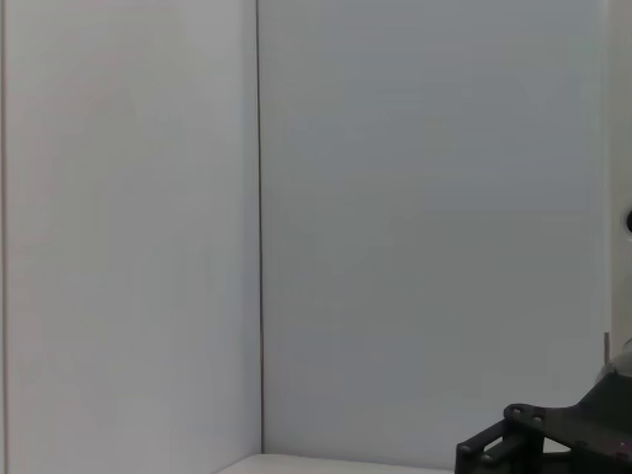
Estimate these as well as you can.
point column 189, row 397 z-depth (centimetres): 72.5
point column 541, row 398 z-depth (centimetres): 74.7
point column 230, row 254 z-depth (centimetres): 79.9
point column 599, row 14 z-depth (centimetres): 73.8
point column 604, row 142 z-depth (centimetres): 73.6
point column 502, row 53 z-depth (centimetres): 76.9
